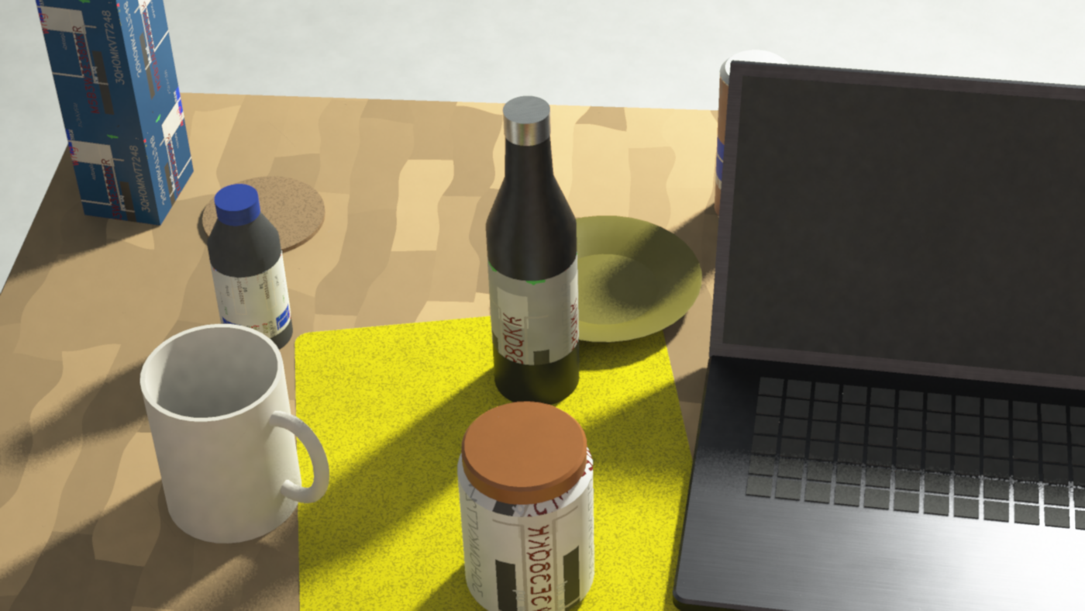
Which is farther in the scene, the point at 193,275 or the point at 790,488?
the point at 193,275

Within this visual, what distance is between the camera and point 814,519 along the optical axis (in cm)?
127.4

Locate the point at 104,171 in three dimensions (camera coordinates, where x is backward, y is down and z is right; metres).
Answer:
(-1.512, -0.102, -0.334)

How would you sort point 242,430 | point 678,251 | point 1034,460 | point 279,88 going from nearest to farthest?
point 242,430 < point 1034,460 < point 678,251 < point 279,88

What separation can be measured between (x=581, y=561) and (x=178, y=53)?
1744mm

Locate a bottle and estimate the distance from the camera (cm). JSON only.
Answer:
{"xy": [249, 266], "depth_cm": 136.6}

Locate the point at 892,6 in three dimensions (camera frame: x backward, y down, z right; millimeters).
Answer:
(-2833, -426, 499)

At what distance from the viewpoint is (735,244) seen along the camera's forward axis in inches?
53.78

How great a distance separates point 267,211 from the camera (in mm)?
1540

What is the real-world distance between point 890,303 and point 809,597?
0.780 ft

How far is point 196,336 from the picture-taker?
4.199 feet

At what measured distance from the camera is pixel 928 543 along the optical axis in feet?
4.12

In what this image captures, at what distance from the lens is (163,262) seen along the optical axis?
1503mm

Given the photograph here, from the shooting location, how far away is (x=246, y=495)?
126.3 cm

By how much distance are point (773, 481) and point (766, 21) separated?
1608 mm

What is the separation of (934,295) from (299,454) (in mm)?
445

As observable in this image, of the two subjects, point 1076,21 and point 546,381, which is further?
point 1076,21

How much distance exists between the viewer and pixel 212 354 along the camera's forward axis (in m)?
1.29
